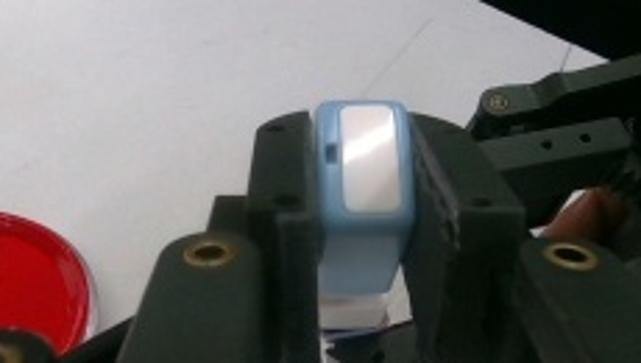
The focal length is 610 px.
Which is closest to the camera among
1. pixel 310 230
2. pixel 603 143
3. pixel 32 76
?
pixel 310 230

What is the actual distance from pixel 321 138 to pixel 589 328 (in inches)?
2.23

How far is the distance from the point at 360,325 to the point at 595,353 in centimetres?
7.9

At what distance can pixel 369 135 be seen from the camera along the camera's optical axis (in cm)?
10.6

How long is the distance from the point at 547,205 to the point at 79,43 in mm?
235

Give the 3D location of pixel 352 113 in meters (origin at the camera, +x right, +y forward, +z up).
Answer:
(0.006, 0.109, 0.012)

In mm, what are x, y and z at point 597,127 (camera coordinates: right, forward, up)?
(72, 159, 14)

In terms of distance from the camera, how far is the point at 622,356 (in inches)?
2.37

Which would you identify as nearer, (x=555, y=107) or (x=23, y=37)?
(x=555, y=107)

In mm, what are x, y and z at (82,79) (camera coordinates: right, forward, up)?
(-111, 285, 47)

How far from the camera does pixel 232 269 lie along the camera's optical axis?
7.5 centimetres

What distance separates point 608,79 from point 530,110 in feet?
0.07

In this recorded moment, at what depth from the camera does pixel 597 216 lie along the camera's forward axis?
0.19 metres

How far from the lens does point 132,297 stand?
8.33 inches

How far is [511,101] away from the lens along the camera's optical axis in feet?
0.54

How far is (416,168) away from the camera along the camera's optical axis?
103 millimetres

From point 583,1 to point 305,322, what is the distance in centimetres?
66.3

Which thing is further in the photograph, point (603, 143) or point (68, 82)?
point (68, 82)

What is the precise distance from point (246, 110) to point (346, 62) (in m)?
0.08

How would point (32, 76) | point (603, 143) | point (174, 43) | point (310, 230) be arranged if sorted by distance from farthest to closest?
1. point (174, 43)
2. point (32, 76)
3. point (603, 143)
4. point (310, 230)

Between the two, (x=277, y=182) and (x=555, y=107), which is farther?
(x=555, y=107)

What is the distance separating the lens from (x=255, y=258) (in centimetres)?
7.7

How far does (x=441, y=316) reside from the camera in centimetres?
8.9
